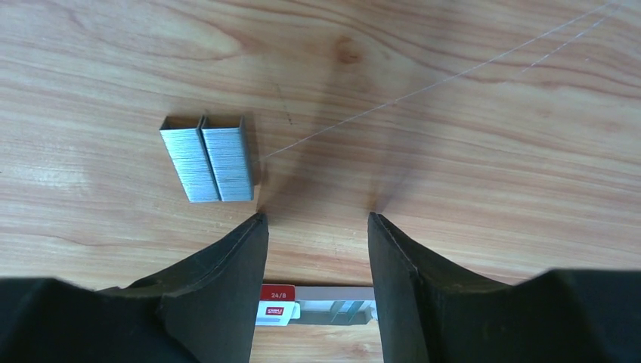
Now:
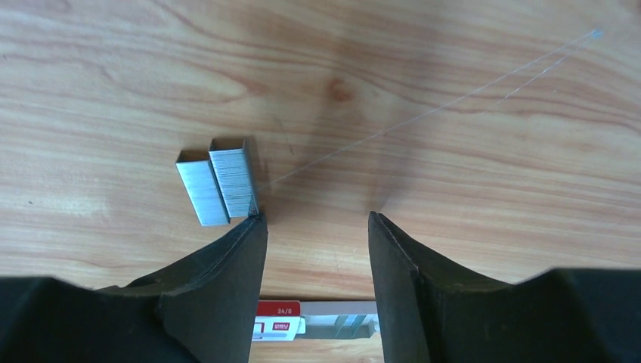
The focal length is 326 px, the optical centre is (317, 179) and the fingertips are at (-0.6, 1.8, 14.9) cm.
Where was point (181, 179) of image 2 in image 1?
[166, 149]
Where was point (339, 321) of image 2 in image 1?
[335, 306]
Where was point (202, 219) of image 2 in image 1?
[190, 195]
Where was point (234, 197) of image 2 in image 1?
[228, 179]
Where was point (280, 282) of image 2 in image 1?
[274, 265]
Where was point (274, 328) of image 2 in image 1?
[267, 313]
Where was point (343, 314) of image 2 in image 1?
[340, 299]
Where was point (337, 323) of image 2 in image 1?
[333, 308]
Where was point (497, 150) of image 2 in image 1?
[516, 126]
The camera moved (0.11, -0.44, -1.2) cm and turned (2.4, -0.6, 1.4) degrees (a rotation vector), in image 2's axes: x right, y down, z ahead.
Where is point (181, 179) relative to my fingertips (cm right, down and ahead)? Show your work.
In image 1: (166, 149)
Lens distortion: small
Corrected for the turn = (166, 149) rotated by (-2.4, 0.6, -1.4) degrees = (170, 166)
Parallax in y = 166 - 179 = -13 px
Pixels from centre = 166 - 179 = -13 px
Depth = (focal length * move down - pixels from centre * move ahead) / parallax = (326 * (-0.44) - (-13) * (-1.2)) / (-13) = (-143.44 - 15.6) / (-13) = -159.04 / (-13) = 12.2 cm
Right of the camera = (x - centre x) * depth / focal length = (181 - 317) * 12.2 / 326 = -5.1 cm
Down from the camera = (y - centre y) * depth / focal length = (179 - 179) * 12.2 / 326 = 0.0 cm
Offset = (right, down, depth) - fingertips = (-5.1, 0.0, 12.2) - (-0.6, 1.8, 14.9) = (-4.5, -1.8, -2.7) cm
If I closed now, would that point be between the fingertips? no
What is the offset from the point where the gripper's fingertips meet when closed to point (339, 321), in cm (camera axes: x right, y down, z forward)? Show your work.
In image 1: (335, 306)
Lens distortion: small
Corrected for the turn = (335, 306) rotated by (-2.4, 0.6, -1.4) degrees = (342, 322)
Parallax in x = 342 - 339 = 3 px, too small to triangulate
Depth by eye ≈ 20.8 cm
Right of the camera = (x - centre x) * depth / focal length = (339 - 317) * 20.8 / 326 = 1.4 cm
Down from the camera = (y - centre y) * depth / focal length = (321 - 179) * 20.8 / 326 = 9.1 cm
Offset = (right, down, depth) - fingertips = (1.4, 9.1, 20.8) - (-0.6, 1.8, 14.9) = (2.0, 7.3, 5.9) cm
If I closed now, would that point be between the fingertips? no
